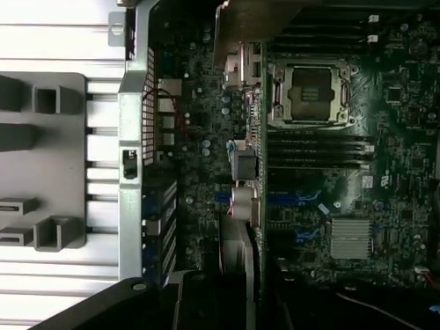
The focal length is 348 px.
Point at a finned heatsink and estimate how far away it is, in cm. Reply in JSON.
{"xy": [349, 239], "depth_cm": 38.2}
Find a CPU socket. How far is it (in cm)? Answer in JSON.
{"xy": [319, 92], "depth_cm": 37.5}
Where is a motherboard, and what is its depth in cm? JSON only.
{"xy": [377, 165], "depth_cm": 38.2}
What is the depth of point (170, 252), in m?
0.347
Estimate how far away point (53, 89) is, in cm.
36.5
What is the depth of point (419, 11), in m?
0.365
